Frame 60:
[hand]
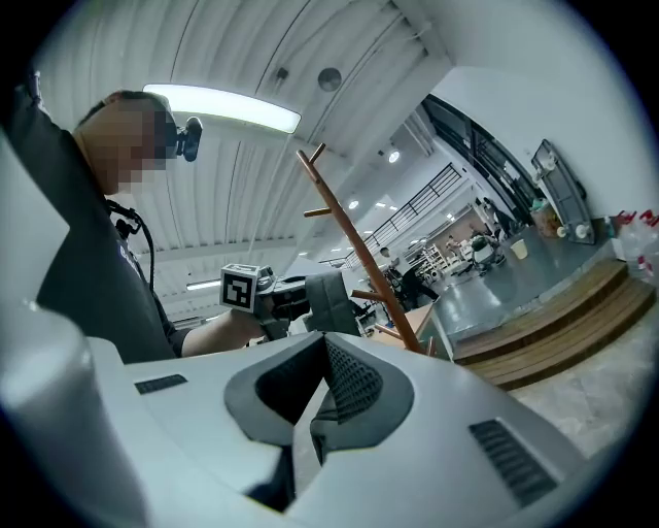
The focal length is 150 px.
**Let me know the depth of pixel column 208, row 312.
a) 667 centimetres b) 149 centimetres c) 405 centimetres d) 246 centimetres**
c

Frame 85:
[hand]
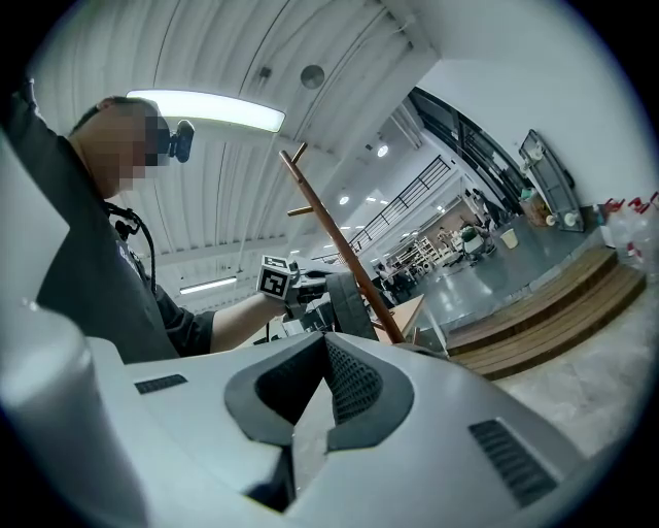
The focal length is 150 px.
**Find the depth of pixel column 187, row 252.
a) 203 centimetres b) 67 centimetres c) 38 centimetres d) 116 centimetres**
a

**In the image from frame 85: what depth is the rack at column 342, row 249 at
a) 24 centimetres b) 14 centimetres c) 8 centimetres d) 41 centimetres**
d

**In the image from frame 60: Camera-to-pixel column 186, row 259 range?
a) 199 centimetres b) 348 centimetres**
a

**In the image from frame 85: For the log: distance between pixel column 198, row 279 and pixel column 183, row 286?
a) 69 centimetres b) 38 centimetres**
b

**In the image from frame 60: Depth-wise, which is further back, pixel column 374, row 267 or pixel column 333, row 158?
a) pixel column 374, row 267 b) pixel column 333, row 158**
b

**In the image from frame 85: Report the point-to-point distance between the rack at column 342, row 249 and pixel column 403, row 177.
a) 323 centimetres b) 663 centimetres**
b

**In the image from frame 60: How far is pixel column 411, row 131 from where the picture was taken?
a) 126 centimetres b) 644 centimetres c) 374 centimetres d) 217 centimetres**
c

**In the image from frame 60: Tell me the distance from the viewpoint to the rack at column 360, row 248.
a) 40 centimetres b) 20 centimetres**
a

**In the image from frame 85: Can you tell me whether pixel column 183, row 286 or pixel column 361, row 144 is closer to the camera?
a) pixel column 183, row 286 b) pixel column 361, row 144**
b

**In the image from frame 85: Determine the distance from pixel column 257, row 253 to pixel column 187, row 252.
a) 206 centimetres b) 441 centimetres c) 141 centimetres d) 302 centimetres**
c

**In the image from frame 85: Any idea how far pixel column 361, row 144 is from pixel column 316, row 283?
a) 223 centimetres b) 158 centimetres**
a

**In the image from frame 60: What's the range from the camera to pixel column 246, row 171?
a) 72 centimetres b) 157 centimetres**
b

